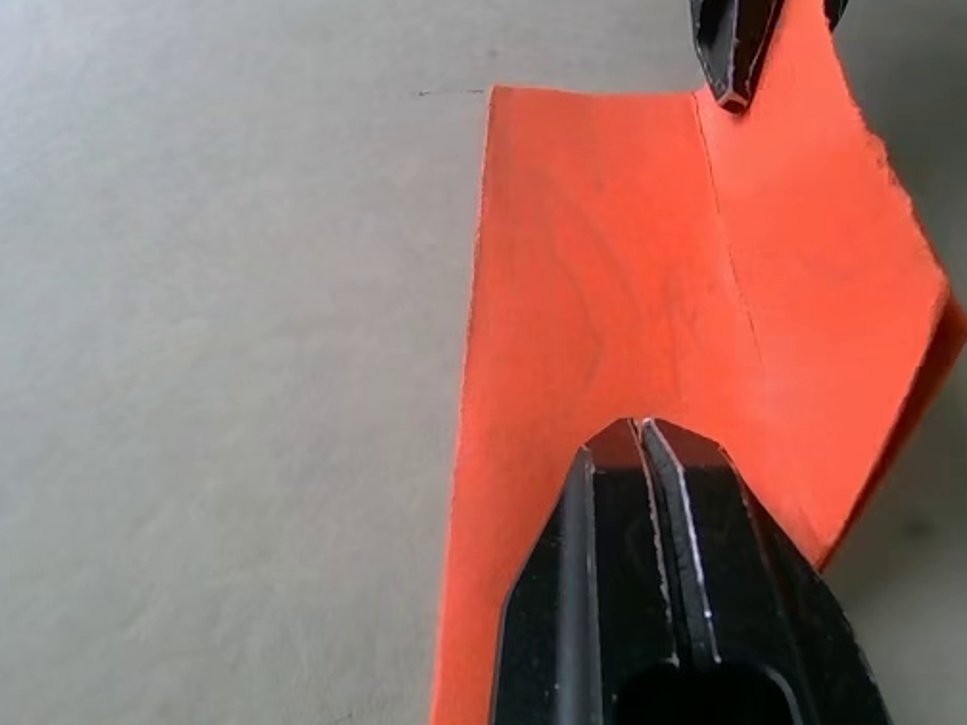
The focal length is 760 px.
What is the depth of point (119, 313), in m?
0.115
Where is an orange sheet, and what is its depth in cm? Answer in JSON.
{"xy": [693, 263], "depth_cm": 12.6}
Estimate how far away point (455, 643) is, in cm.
8.9
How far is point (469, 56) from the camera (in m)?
0.159
